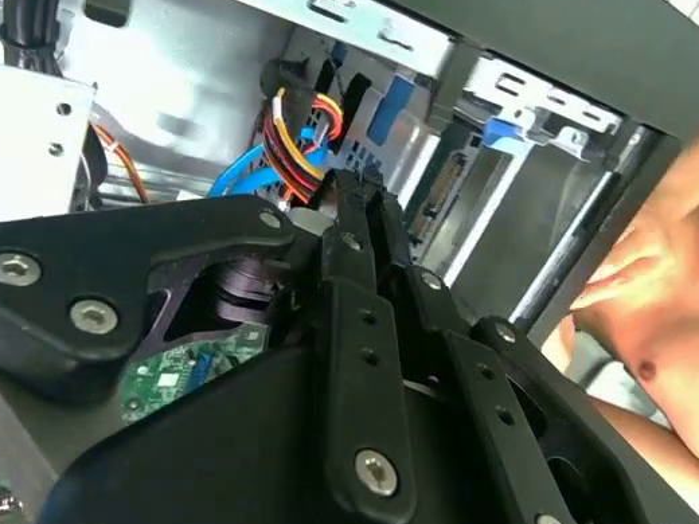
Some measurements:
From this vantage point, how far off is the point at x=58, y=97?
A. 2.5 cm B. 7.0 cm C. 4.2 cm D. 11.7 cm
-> D.
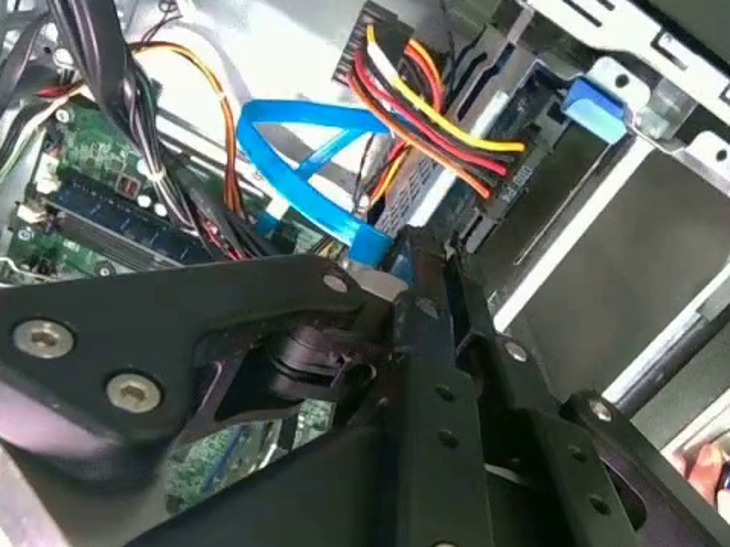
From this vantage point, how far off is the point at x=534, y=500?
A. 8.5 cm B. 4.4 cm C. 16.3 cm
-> A.
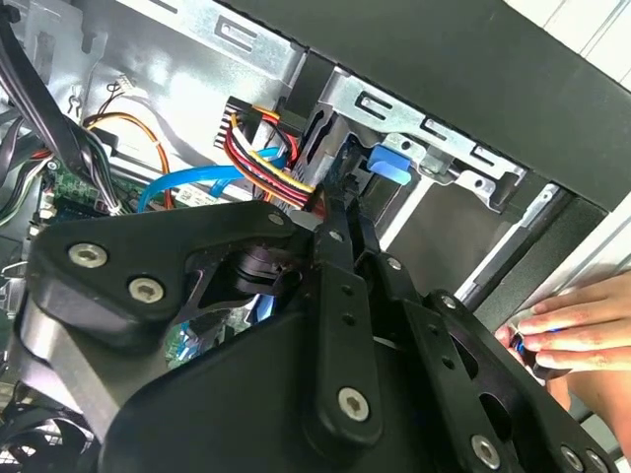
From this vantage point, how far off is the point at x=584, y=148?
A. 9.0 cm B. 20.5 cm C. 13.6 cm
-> C.
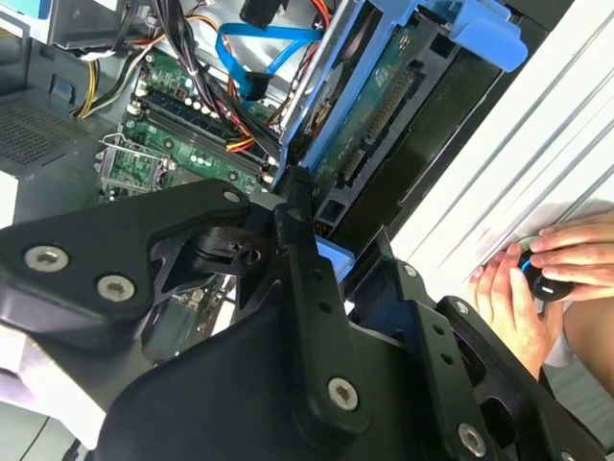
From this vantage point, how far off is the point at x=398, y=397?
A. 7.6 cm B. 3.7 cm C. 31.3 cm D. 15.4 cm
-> A.
